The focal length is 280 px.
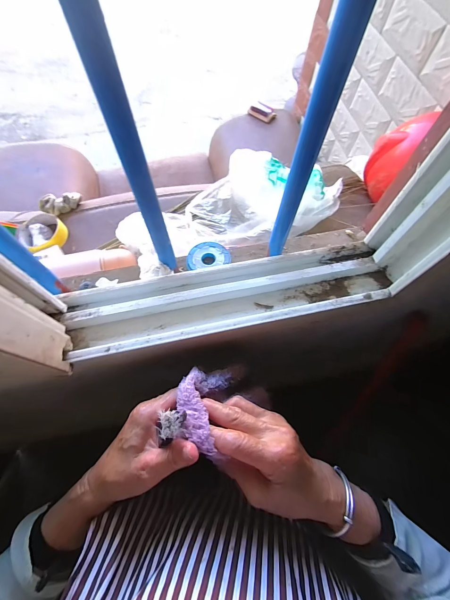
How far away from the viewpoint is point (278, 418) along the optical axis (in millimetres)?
272

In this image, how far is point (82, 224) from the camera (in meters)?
0.60

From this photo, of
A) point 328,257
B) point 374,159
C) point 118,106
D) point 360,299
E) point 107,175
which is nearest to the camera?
point 118,106

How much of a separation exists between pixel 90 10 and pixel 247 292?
256 millimetres

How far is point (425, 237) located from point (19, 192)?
141.4 centimetres

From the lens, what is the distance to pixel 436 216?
26.9cm

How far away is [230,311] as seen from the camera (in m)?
0.34

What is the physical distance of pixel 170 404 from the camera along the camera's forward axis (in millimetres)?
277

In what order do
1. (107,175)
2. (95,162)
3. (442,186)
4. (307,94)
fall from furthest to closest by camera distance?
(95,162) → (107,175) → (307,94) → (442,186)

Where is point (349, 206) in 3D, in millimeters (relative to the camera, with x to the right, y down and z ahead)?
(278, -210, 623)

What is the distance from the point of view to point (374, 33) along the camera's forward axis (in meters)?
0.76

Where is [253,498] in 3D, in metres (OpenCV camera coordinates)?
(0.024, 0.172, 0.241)

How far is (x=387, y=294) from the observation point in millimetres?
326

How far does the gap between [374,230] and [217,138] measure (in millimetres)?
1229

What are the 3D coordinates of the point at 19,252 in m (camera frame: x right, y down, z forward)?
(-0.206, -0.048, 0.279)

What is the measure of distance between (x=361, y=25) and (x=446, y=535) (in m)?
0.97

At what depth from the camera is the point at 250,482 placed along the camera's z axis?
0.814ft

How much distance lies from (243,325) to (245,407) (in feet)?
0.28

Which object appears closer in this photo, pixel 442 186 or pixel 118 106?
pixel 118 106

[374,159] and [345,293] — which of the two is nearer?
[345,293]

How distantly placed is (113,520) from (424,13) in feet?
3.52

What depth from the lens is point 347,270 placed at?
343 millimetres

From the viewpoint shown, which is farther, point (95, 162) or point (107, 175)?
point (95, 162)
